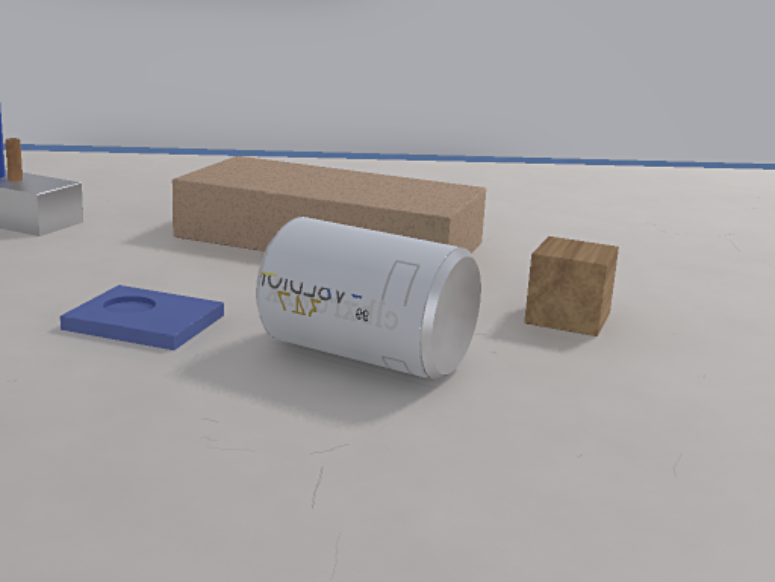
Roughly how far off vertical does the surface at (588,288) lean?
0 deg.
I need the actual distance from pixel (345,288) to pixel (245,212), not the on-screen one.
0.248 m.
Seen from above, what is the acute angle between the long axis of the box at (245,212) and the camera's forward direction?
72 deg.
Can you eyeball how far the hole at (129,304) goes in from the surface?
0.004 m.
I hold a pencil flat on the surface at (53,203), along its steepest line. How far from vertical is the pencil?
0 deg.
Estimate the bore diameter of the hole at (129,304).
0.032 m.
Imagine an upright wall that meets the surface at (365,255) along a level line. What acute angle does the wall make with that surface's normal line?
34 deg.
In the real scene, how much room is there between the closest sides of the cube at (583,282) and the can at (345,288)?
0.069 m.
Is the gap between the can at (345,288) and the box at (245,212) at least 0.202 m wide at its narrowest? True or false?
False.
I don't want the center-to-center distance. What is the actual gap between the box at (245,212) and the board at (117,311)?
0.136 m.
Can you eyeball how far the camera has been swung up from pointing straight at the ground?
71 deg.
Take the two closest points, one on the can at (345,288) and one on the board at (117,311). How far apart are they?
0.045 m.
